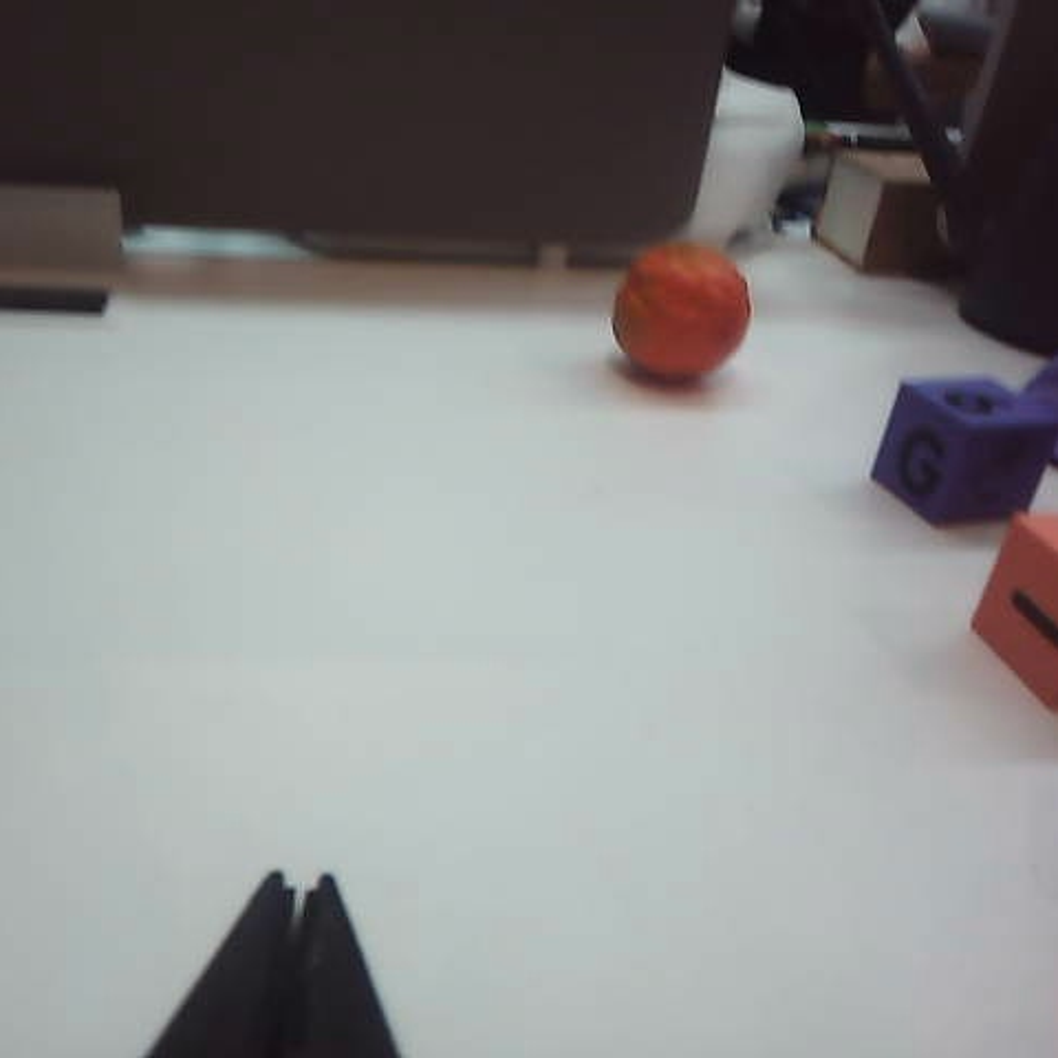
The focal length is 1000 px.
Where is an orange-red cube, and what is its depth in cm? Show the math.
Position in the image: (1041, 611)
Opposite edges: (1030, 512), (1030, 691)
Apparent size = 691 - 512 = 179 px
True size: about 6.6 cm
Depth = focal length * true size / apparent size = 1000 * 6.6 / 179 = 36.9 cm
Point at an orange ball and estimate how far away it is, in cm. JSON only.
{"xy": [682, 311], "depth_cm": 56.0}
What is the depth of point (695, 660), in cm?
37.3
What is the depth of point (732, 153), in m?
0.79
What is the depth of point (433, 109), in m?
0.69
